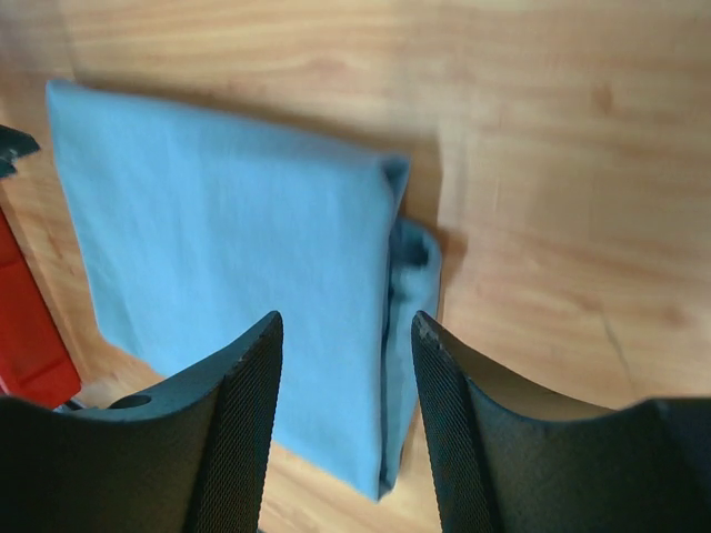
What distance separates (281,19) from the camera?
0.640 ft

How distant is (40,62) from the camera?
31.9cm

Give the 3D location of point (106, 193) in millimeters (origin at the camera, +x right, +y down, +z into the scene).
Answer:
(-165, -48, 288)

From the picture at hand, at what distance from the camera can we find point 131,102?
243 millimetres

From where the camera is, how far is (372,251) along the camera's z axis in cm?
18.5

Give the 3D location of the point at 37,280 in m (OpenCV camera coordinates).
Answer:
(-0.384, 0.019, 0.521)

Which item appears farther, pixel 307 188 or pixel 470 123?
pixel 307 188

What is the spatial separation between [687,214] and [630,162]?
25 mm

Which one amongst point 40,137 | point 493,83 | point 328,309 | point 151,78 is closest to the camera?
point 493,83

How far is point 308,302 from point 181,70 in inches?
5.96

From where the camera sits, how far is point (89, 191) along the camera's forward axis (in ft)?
0.980

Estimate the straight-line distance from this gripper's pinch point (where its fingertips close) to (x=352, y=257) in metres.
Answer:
0.049

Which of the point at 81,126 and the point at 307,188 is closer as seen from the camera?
the point at 307,188

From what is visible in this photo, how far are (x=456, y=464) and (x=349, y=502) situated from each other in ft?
0.941

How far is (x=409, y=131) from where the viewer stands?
18.4 cm

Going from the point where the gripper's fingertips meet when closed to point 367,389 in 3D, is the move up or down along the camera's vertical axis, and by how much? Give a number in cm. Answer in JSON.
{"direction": "down", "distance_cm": 4.4}

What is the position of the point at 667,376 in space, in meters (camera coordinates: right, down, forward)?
(0.125, 0.044, 0.167)

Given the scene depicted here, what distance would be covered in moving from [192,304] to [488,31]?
22.7cm

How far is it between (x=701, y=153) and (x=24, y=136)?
398 mm

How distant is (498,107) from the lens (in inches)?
6.34

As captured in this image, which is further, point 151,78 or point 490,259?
point 151,78

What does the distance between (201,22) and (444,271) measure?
0.178 metres

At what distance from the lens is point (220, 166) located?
21.5 cm

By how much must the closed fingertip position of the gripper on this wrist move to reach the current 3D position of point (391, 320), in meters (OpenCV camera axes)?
(0.021, 0.006, 0.058)

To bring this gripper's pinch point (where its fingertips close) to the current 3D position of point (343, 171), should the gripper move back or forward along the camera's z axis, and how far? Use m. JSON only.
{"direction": "forward", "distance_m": 0.028}

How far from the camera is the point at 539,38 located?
0.145 metres

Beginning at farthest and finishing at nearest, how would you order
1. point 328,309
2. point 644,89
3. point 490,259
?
point 328,309, point 490,259, point 644,89
